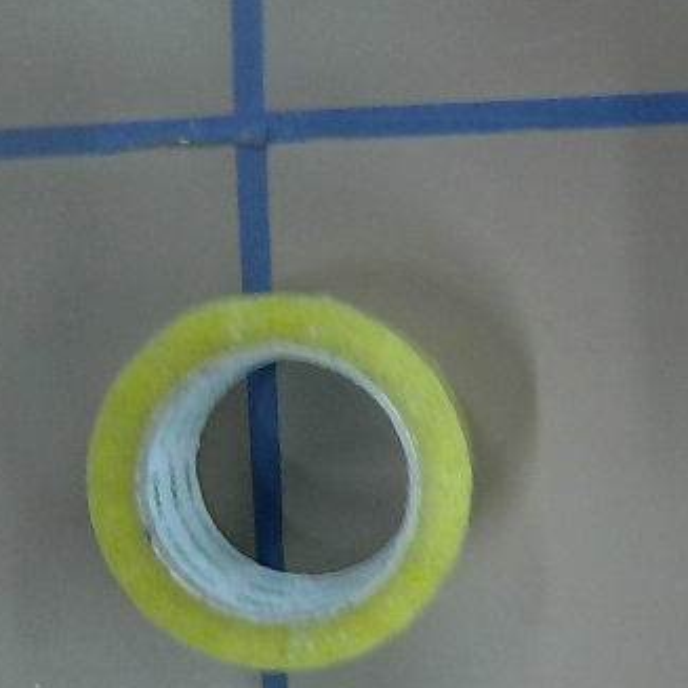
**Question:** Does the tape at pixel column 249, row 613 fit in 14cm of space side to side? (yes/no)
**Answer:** Yes.

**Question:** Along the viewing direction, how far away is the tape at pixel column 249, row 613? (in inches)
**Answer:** About 11.3in.

